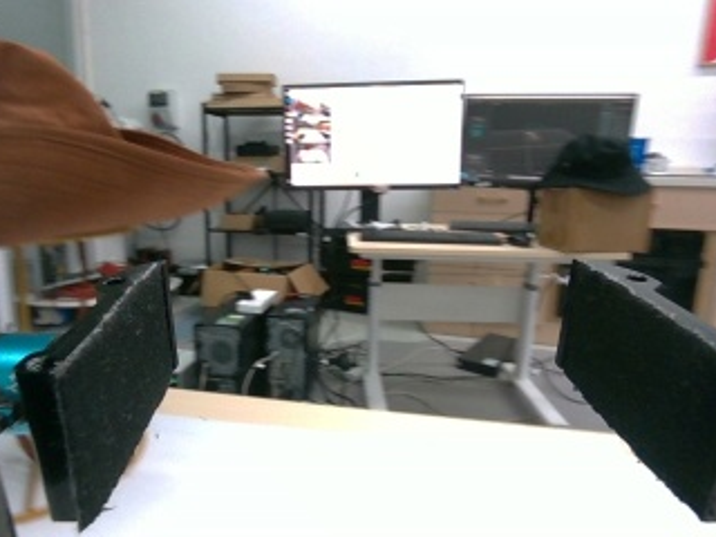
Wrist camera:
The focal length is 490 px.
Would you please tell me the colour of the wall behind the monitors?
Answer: White
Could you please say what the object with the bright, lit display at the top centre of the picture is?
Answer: A computer monitor
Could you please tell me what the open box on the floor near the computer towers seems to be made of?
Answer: Cardboard
Next: the brim at (66, 168) or the spot at pixel (493, 137), which is closer to the camera?
Answer: The brim at (66, 168)
